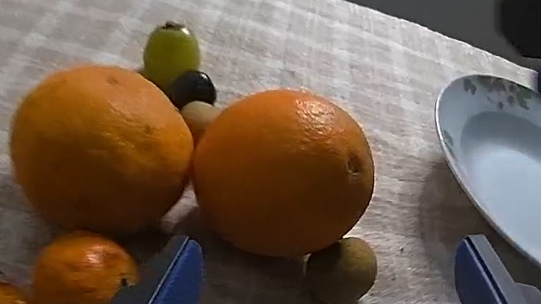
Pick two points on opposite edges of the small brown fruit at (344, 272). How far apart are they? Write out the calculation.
Actual size ≈ 3.0 cm
Opposite edges: (309, 292), (376, 256)
Apparent size = √((376 - 309)² + (292 - 256)²) = 76 px
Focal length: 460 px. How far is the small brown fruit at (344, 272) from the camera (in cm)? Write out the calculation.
Distance from the camera = focal length · actual size / apparent size = 460 · 3.0 / 76 = 18.2 cm
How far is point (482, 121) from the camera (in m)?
0.300
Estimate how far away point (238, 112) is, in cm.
15.5
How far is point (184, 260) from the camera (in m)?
0.100
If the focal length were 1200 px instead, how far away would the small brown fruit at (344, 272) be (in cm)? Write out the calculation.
Distance from the camera = focal length · actual size / apparent size = 1200 · 3.0 / 76 = 47.4 cm
